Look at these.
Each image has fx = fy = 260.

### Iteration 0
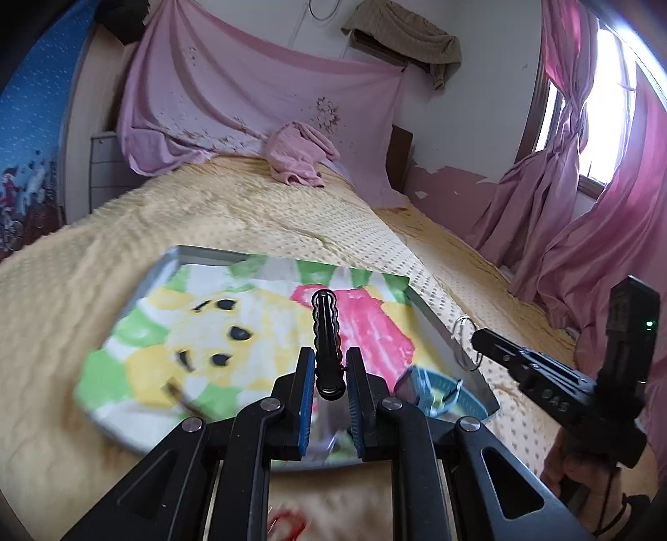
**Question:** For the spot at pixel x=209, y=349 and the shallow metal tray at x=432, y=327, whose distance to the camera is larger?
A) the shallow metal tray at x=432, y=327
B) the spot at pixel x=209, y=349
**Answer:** A) the shallow metal tray at x=432, y=327


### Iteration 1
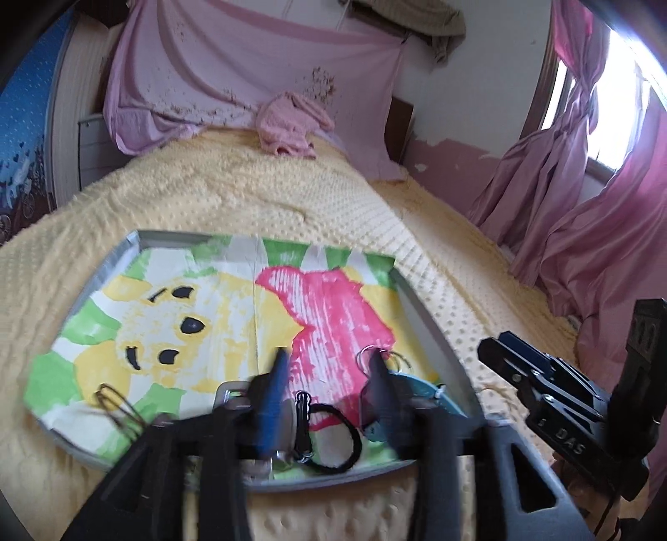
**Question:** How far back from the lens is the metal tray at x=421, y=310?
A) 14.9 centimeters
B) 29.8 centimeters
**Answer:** B) 29.8 centimeters

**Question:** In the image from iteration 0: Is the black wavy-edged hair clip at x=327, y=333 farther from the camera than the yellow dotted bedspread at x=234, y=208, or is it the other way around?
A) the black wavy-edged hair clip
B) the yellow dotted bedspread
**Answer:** B) the yellow dotted bedspread


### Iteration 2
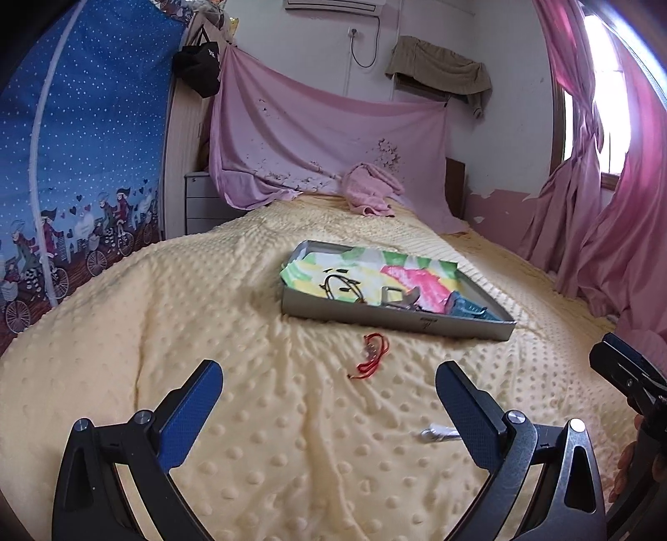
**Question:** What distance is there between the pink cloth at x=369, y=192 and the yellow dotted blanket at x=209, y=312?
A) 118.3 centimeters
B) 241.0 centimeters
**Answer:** A) 118.3 centimeters

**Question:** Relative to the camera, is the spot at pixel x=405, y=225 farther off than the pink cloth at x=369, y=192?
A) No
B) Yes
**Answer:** A) No

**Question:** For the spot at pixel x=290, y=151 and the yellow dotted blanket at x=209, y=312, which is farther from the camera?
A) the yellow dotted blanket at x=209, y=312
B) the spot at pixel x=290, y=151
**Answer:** B) the spot at pixel x=290, y=151

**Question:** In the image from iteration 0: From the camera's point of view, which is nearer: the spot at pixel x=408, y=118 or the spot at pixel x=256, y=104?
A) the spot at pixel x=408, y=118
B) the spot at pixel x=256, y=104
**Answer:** B) the spot at pixel x=256, y=104

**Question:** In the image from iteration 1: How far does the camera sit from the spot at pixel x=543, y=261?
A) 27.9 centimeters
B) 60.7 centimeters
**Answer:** B) 60.7 centimeters

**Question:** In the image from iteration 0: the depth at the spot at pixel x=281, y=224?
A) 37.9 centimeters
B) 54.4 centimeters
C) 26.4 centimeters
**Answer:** B) 54.4 centimeters

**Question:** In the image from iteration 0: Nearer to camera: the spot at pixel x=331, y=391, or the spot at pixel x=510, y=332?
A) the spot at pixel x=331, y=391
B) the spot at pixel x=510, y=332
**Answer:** A) the spot at pixel x=331, y=391

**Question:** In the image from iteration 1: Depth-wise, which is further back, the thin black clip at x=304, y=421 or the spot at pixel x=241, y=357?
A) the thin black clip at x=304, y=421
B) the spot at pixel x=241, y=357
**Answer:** B) the spot at pixel x=241, y=357

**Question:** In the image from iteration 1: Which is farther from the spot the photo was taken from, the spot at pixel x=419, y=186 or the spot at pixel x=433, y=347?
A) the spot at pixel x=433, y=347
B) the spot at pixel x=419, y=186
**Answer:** B) the spot at pixel x=419, y=186

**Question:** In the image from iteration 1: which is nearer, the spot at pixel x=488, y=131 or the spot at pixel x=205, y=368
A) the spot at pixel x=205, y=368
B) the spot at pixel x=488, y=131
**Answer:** A) the spot at pixel x=205, y=368

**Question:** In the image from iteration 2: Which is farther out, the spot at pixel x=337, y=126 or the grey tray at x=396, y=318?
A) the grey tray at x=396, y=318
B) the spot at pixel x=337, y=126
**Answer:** B) the spot at pixel x=337, y=126

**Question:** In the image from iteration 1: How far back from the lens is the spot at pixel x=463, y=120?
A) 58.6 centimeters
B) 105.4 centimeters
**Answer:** B) 105.4 centimeters

